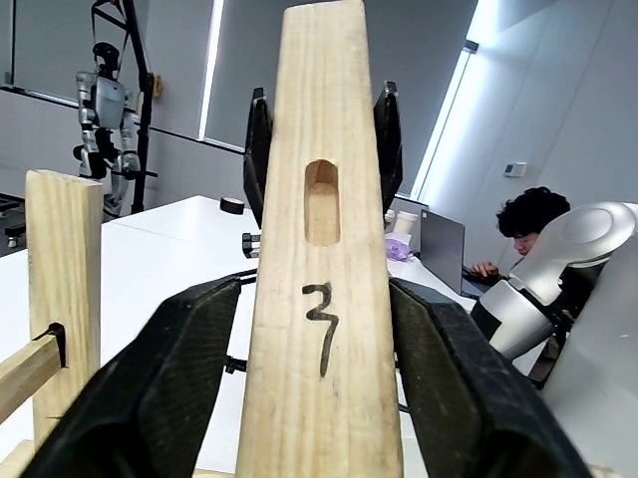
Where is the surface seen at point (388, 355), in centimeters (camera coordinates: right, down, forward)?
(1.8, 2.5, 8.1)

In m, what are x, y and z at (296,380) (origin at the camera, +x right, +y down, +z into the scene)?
(-0.006, 0.032, 0.080)

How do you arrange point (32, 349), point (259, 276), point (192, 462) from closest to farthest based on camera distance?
point (192, 462) < point (259, 276) < point (32, 349)

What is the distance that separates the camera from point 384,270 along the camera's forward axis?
92mm

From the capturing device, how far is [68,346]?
0.531 ft

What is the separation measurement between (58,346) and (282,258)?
14.7 cm

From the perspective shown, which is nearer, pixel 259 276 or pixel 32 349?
pixel 259 276

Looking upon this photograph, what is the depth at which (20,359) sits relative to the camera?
5.42 inches

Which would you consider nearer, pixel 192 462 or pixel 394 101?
pixel 192 462

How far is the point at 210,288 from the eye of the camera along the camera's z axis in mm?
82

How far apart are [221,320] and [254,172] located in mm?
64

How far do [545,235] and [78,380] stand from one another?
1.283 feet

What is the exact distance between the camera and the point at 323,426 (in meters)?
0.075

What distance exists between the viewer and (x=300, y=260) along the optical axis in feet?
0.304

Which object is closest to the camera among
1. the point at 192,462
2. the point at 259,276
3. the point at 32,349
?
the point at 192,462

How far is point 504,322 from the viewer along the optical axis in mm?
292

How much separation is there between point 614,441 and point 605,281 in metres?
0.112

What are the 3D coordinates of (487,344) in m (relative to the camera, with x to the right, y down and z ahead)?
(0.035, 0.017, 0.063)

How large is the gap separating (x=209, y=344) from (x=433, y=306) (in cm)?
5.7

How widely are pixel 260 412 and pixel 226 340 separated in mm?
23

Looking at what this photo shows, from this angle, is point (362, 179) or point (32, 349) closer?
point (362, 179)

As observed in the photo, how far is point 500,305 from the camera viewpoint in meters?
0.298

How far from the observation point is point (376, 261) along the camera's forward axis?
0.092 meters
